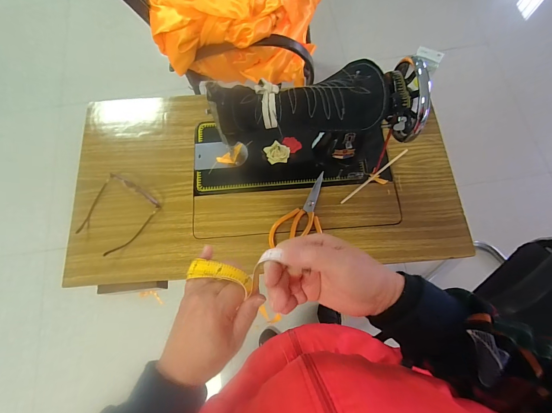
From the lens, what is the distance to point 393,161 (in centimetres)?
62.1

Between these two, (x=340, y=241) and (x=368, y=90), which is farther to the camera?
(x=368, y=90)

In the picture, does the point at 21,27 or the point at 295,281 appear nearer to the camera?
the point at 295,281

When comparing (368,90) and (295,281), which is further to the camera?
(368,90)

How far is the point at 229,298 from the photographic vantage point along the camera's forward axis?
0.290 m

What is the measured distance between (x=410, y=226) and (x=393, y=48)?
64.77 inches

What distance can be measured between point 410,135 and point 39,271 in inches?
58.71

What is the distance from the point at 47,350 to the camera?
1169 millimetres

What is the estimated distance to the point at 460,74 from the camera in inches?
69.70

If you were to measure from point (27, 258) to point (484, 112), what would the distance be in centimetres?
238.0

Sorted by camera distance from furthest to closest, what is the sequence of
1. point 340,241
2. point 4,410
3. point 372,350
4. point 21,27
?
point 21,27, point 4,410, point 372,350, point 340,241

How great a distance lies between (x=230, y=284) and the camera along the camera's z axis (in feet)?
0.991

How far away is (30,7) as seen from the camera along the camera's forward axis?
1743mm

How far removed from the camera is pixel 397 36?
1.861m

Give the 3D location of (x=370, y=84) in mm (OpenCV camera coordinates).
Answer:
(149, -191, 460)

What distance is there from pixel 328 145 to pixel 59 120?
144.4 centimetres

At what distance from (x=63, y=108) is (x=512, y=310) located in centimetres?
192.7

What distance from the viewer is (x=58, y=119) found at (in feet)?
4.691

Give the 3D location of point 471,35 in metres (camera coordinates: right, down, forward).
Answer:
(1.156, -1.010, 1.733)

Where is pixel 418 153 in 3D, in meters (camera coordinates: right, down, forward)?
(0.302, -0.112, 0.622)

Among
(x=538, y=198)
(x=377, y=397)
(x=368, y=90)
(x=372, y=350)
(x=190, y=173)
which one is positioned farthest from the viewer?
(x=538, y=198)

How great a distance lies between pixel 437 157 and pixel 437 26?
5.520 feet

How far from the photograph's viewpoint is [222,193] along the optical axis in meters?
0.616
